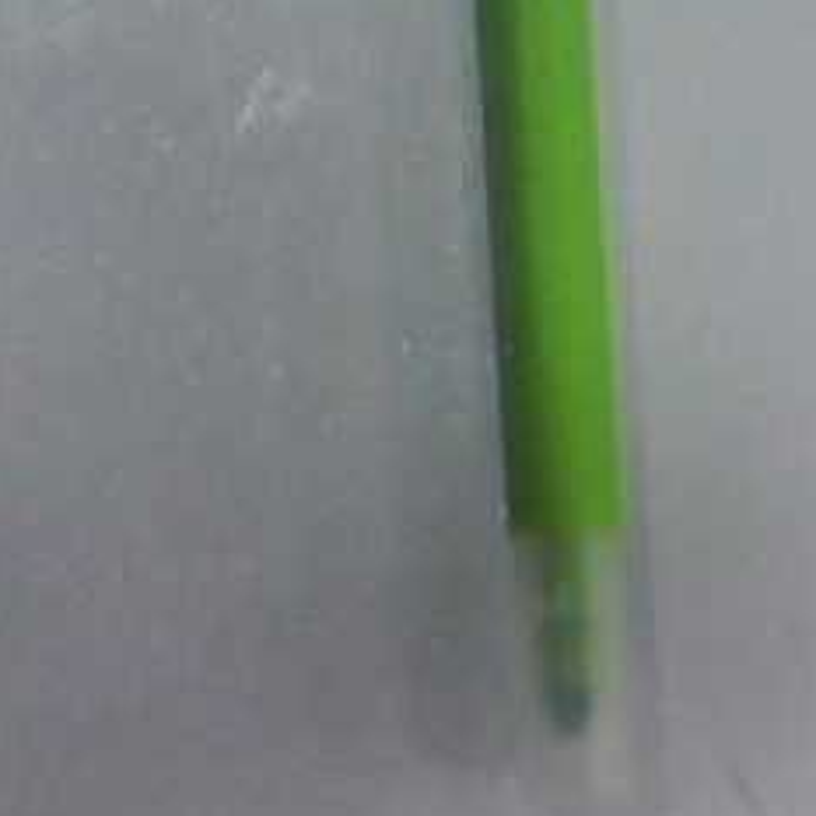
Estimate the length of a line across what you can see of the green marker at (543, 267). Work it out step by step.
Actual span ≈ 1.6 cm
Endpoints: (495, 271), (607, 263)
Apparent span = √((607 − 495)² + (271 − 263)²) = 112 px
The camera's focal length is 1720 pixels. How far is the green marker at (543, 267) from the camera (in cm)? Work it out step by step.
Distance = focal length × actual span / apparent span = 1720 × 1.6 / 112 = 24.6 cm
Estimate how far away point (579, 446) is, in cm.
23.5
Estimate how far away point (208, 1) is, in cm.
24.7
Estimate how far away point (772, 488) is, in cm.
24.1
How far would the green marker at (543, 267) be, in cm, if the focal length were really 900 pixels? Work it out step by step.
Distance = focal length × actual span / apparent span = 900 × 1.6 / 112 = 12.9 cm
